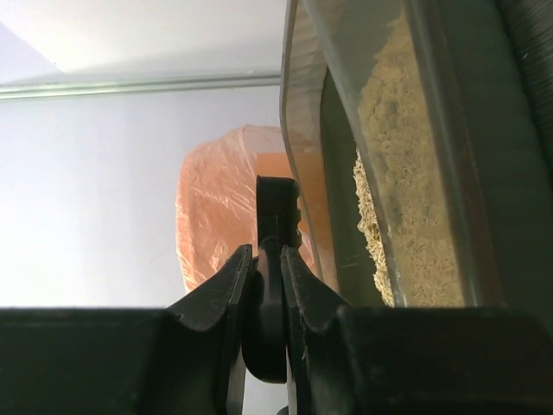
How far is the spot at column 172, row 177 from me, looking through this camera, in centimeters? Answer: From where the picture was taken, the spot at column 172, row 177 is about 89.7cm away.
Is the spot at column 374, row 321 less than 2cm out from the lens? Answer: no
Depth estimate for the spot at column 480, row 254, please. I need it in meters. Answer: The spot at column 480, row 254 has a depth from the camera of 0.135m.
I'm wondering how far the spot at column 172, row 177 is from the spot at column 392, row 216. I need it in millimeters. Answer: The distance separating the spot at column 392, row 216 and the spot at column 172, row 177 is roughly 813mm.
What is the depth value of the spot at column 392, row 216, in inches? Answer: From the viewpoint of this photo, the spot at column 392, row 216 is 6.1in away.
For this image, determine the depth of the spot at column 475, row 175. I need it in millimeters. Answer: The range from the camera to the spot at column 475, row 175 is 140mm.
